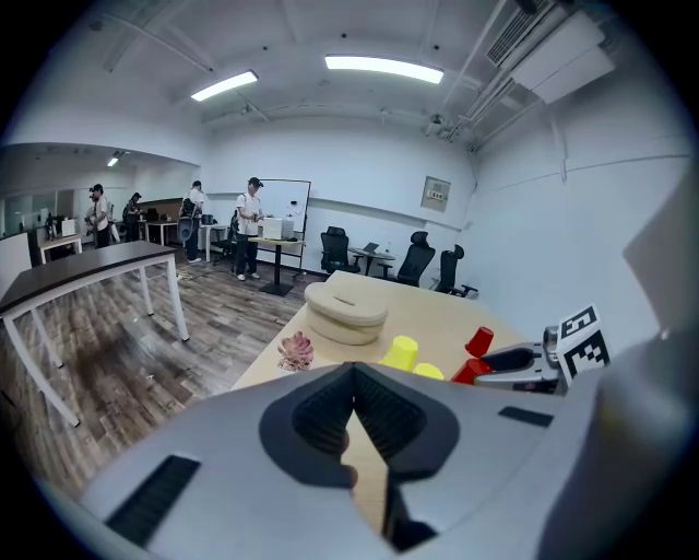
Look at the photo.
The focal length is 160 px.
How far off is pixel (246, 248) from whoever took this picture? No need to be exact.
7 feet

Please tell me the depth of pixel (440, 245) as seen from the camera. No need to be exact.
9 feet

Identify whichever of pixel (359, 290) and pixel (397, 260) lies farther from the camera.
Pixel (397, 260)

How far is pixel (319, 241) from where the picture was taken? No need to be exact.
10 feet

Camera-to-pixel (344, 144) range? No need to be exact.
8 feet

